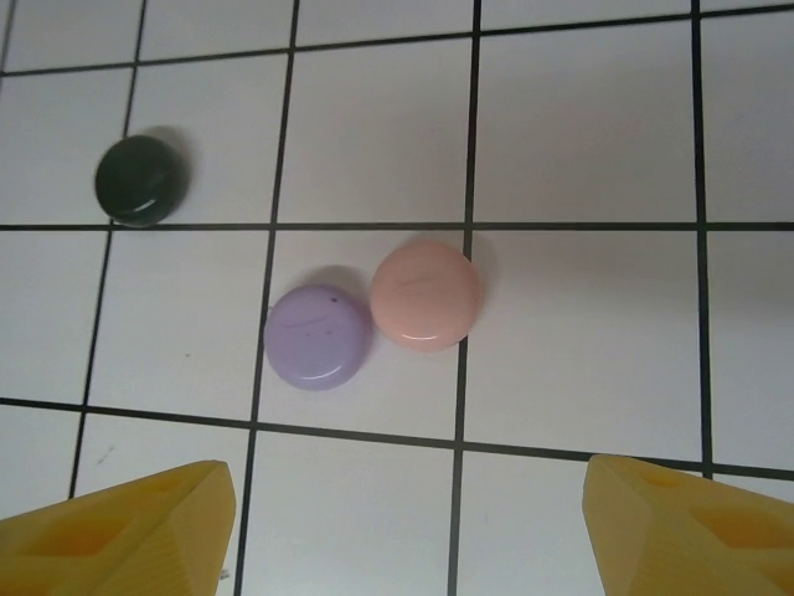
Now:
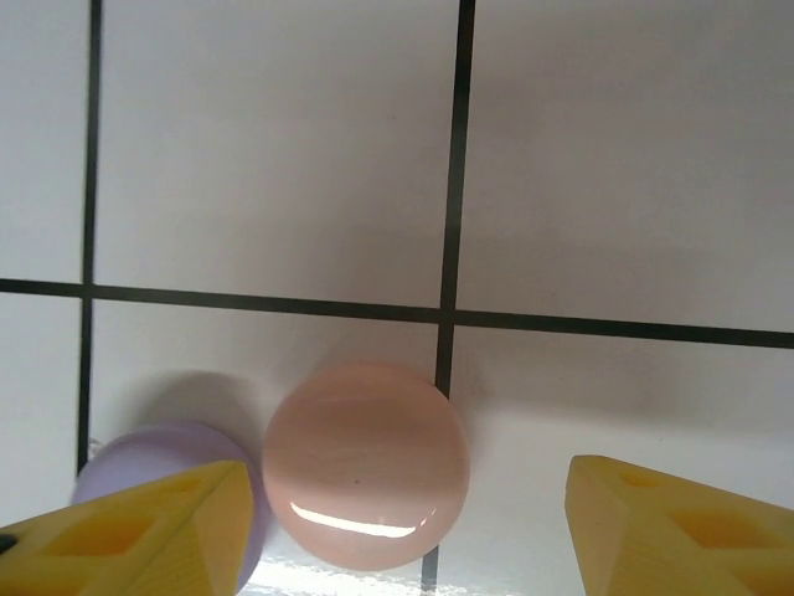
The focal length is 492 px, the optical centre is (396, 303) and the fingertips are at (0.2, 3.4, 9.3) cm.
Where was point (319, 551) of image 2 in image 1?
[399, 340]
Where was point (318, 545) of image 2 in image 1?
[399, 336]
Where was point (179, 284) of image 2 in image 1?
[322, 220]
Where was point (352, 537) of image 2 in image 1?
[417, 328]
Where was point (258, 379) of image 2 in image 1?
[365, 267]
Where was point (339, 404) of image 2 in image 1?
[411, 259]
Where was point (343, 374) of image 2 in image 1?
[413, 247]
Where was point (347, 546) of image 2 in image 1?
[415, 335]
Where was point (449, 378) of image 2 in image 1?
[471, 258]
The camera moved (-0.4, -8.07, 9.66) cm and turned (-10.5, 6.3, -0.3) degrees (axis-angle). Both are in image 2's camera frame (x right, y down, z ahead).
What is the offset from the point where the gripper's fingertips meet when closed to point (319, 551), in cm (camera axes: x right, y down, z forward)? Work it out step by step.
Same point in image 1: (399, 340)
Lens distortion: small
Without the rotation = (399, 340) rotated by (10.5, -6.3, 0.3) degrees = (345, 249)
Shift in y = 249 − 551 = -302 px
Pixels from centre = 249 − 303 = -54 px
Depth = (focal length × move down − pixels from centre × move ahead) ÷ shift = (492 × (-8.07) − (-54) × 9.66) ÷ (-302) = (-3970.44 − (-521.64)) ÷ (-302) = -3448.8 ÷ (-302) = 11.4 cm
Right of the camera = (x − centre x) × depth ÷ focal length = (319 − 396) × 11.4 ÷ 492 = -1.8 cm
Down from the camera = (y − centre y) × depth ÷ focal length = (551 − 303) × 11.4 ÷ 492 = 5.7 cm
Offset = (right, down, depth) − fingertips = (-1.8, 5.7, 11.4) − (0.2, 3.4, 9.3) = (-2.0, 2.3, 2.1) cm
Between the fingers? no
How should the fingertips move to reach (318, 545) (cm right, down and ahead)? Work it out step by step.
Same point in image 1: (399, 336)
Lens distortion: small
Without the rotation = (399, 336) rotated by (10.5, -6.3, 0.3) degrees = (345, 245)
Shift in y = 245 − 545 = -300 px
Pixels from centre = 245 − 303 = -58 px
Depth = (focal length × move down − pixels from centre × move ahead) ÷ shift = (492 × (-8.07) − (-58) × 9.66) ÷ (-300) = (-3970.44 − (-560.28)) ÷ (-300) = -3410.16 ÷ (-300) = 11.4 cm
Right of the camera = (x − centre x) × depth ÷ focal length = (318 − 396) × 11.4 ÷ 492 = -1.8 cm
Down from the camera = (y − centre y) × depth ÷ focal length = (545 − 303) × 11.4 ÷ 492 = 5.6 cm
Offset = (right, down, depth) − fingertips = (-1.8, 5.6, 11.4) − (0.2, 3.4, 9.3) = (-2.0, 2.2, 2.1) cm
Between the fingers? no
